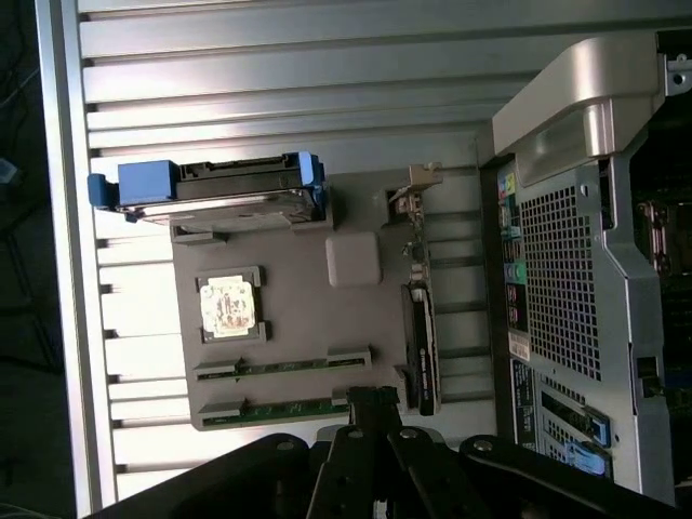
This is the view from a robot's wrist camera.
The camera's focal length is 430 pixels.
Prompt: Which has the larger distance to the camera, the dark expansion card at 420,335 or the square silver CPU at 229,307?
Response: The square silver CPU is further.

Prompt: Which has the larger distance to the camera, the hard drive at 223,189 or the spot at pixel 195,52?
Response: The spot at pixel 195,52 is further.

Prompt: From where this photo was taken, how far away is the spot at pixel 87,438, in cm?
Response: 37.0 centimetres, roughly.

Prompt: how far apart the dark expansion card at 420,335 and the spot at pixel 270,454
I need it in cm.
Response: Best guess: 21.0 centimetres.

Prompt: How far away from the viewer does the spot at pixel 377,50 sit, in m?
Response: Roughly 0.371 metres.

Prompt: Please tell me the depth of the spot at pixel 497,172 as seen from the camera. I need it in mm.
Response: It's roughly 352 millimetres from the lens.

